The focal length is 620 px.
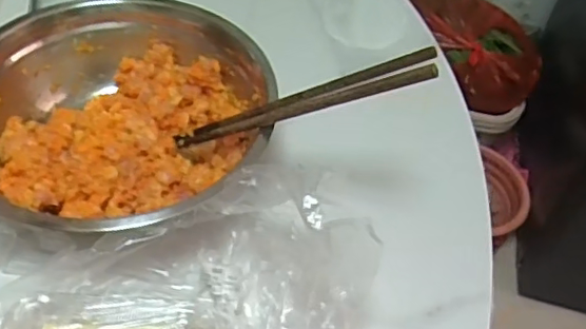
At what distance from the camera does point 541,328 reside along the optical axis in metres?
1.300

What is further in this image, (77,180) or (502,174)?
(502,174)

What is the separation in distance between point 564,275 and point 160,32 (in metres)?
1.053

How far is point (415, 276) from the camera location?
44.9 centimetres

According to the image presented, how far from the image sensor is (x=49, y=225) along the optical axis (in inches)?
14.85

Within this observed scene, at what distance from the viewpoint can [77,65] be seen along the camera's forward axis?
20.64 inches

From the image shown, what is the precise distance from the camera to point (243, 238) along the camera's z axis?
0.453m

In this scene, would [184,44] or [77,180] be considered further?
[184,44]

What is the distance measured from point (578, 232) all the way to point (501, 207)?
196 mm

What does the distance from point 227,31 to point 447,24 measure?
969 mm

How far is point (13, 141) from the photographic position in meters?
0.459

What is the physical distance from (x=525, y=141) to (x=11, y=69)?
127.4cm

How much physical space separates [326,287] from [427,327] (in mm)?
99

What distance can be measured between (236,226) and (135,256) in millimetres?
74

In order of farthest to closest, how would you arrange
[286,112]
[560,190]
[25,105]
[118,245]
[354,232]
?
[560,190]
[25,105]
[286,112]
[118,245]
[354,232]

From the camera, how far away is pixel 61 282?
41.2 cm

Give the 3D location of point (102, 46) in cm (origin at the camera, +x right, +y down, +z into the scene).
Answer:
(-16.1, -10.0, 52.9)

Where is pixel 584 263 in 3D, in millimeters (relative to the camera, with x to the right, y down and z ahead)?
(586, 198, 1253)

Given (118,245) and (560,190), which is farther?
(560,190)

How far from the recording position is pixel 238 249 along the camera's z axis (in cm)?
45.1

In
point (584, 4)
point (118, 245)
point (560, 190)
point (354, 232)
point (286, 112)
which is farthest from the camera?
point (584, 4)

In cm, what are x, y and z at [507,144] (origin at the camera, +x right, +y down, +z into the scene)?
(53.5, -4.9, 155.2)

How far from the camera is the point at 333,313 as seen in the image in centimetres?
36.8
